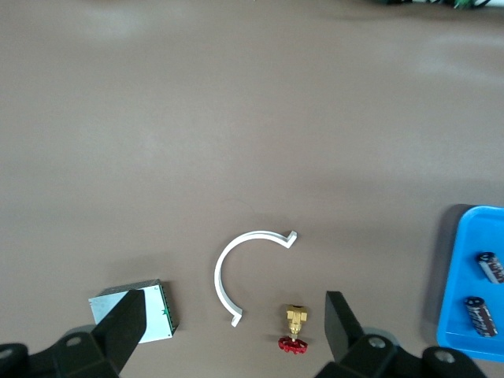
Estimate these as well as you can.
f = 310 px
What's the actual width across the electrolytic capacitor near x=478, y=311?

2.9 cm

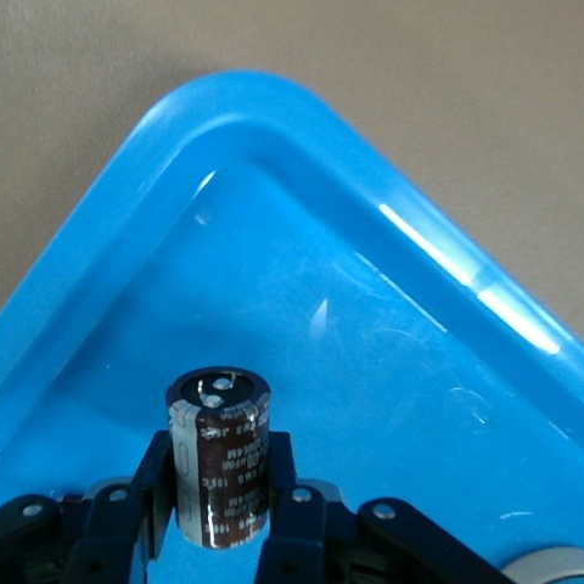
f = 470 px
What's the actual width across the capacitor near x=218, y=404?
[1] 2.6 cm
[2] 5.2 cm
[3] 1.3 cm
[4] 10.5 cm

[1]

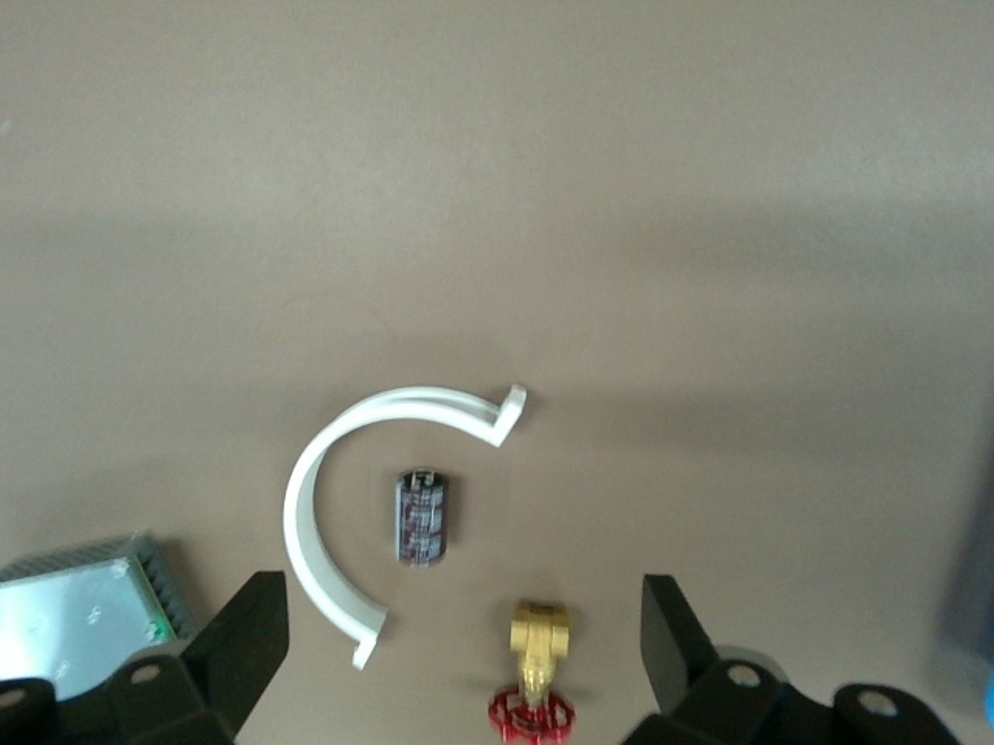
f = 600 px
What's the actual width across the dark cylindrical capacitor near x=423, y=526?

2.7 cm

